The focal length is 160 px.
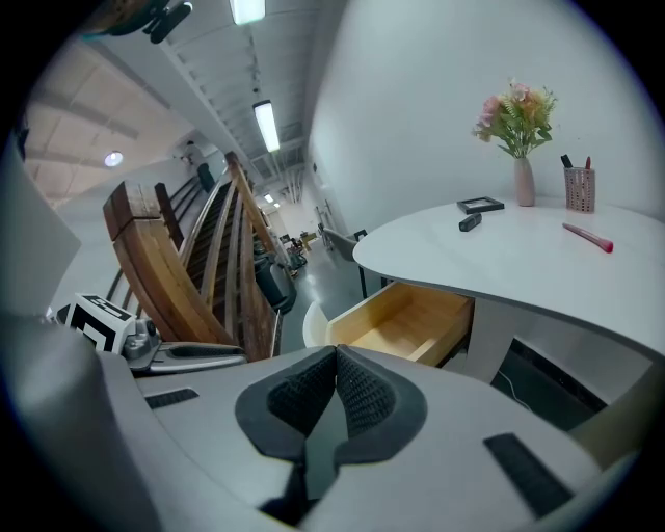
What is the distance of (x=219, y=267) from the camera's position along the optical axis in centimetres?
99.6

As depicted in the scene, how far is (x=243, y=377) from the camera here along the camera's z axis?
0.190 feet

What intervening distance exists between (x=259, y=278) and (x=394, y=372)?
6.151 ft

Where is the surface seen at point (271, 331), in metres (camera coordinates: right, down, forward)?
(-0.614, 0.634, 1.382)

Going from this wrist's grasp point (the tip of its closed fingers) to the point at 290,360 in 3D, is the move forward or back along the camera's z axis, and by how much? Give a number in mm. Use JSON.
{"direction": "back", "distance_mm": 25}

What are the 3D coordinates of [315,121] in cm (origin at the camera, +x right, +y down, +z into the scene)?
(-28.7, -202.6, 173.5)

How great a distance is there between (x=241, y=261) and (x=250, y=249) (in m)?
0.363

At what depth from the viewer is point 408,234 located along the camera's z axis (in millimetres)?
419

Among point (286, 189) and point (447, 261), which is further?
point (286, 189)

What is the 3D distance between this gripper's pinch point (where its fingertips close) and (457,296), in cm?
36.4

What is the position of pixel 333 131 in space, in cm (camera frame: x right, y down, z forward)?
(-3.3, -152.1, 146.4)

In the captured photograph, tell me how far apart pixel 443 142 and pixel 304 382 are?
0.919 metres

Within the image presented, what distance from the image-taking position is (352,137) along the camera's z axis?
1190mm

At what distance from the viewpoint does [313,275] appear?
277.0cm

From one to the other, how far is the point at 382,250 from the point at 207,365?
381mm

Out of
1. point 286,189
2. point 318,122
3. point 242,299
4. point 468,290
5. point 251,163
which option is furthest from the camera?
point 286,189

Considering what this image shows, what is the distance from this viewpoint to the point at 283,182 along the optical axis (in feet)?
13.114

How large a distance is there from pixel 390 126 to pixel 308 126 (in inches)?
83.51

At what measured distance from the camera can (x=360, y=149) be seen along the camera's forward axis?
46.77 inches

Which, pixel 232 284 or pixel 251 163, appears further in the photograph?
pixel 251 163

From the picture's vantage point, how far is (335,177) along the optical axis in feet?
6.881

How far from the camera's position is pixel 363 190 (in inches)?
59.33

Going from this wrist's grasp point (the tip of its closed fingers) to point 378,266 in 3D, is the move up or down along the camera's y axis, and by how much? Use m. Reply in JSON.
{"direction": "up", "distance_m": 0.052}

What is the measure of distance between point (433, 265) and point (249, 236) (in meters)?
2.203

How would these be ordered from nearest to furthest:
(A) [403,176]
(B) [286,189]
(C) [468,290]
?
(C) [468,290] < (A) [403,176] < (B) [286,189]

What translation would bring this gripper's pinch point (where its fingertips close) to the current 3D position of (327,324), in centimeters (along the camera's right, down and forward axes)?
(-1.5, 10.6, 30.2)

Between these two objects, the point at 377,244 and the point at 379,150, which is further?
the point at 379,150
